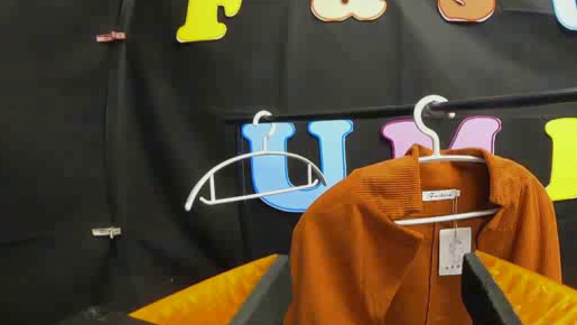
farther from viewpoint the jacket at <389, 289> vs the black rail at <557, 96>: jacket
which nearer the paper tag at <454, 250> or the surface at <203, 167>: paper tag at <454, 250>
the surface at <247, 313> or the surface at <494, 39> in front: surface at <247, 313>
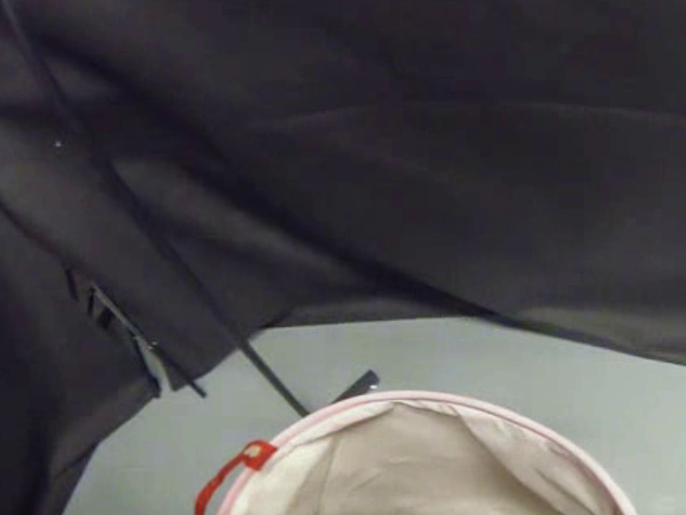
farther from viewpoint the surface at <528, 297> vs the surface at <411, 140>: surface at <528, 297>
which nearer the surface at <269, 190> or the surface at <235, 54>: surface at <235, 54>
